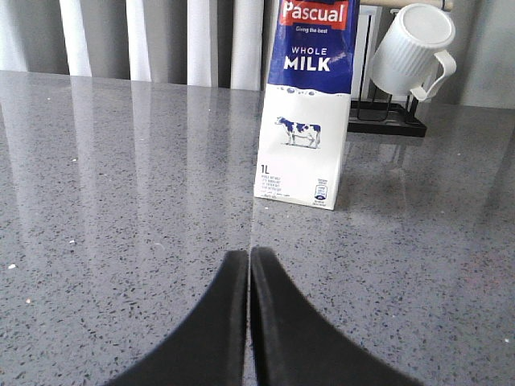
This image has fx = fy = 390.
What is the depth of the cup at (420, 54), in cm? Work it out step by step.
Real size ~ 9.8 cm
Opposite edges: (386, 35), (452, 73)
Size in pixels = sqrt((452 - 386)**2 + (73 - 35)**2) = 76 px
Depth = focal length * real size / size in pixels = 390 * 9.8 / 76 = 50.3 cm
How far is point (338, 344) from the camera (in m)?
0.07
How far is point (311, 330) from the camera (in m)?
0.07
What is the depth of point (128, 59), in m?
0.77
